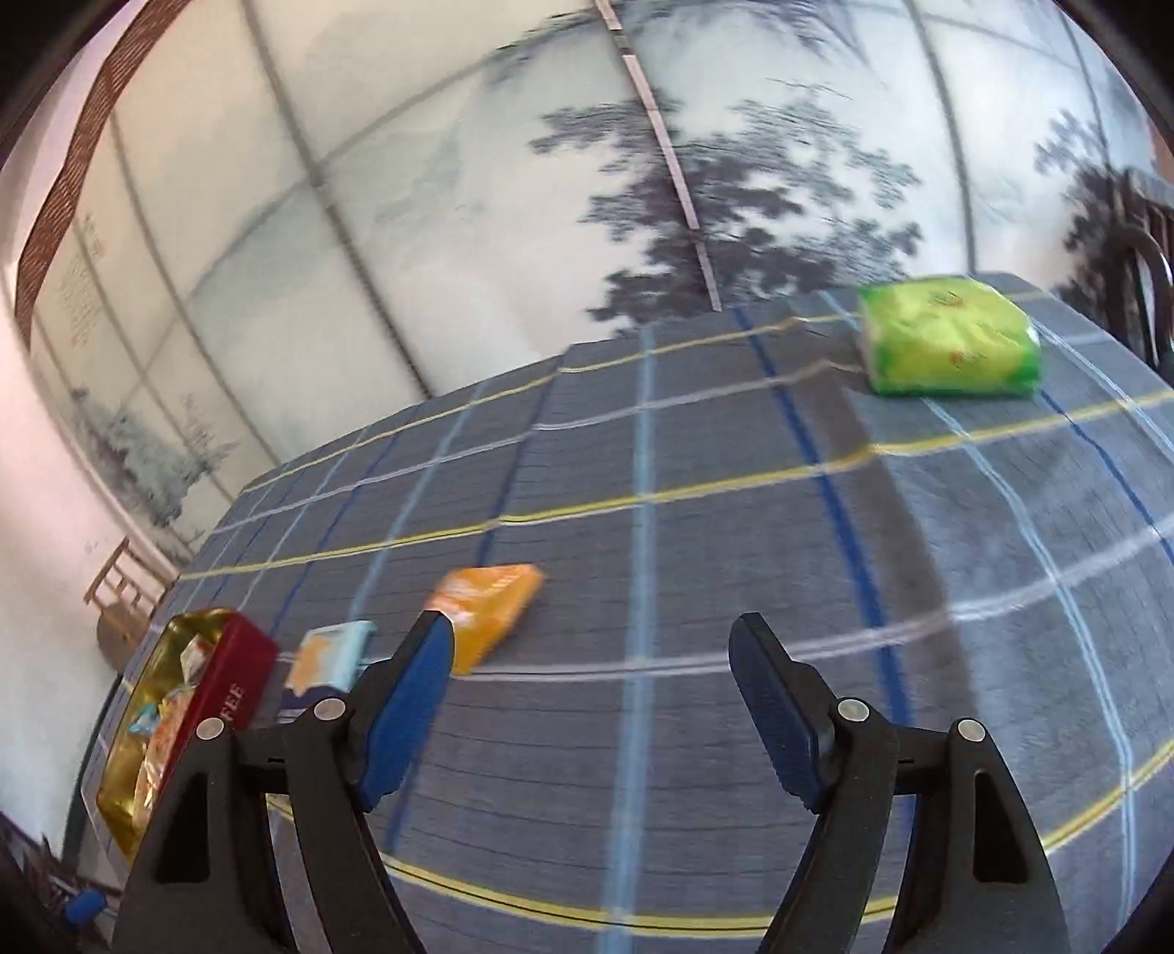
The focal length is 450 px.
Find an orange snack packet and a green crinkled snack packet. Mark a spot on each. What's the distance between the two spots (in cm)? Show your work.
Orange snack packet: pixel (483, 601), depth ≈ 21.1 cm
Green crinkled snack packet: pixel (931, 336), depth ≈ 21.3 cm
Gap in the image plane ≈ 31.0 cm
Depth gap = 21.3 - 21.1 = 0.2 cm
Distance = sqrt(gap in the image plane^2 + depth gap^2) = sqrt(31.0^2 + 0.2^2) = 31.0 cm
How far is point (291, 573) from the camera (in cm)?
36.4
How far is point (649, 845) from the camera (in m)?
0.125
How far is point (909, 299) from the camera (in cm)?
22.8
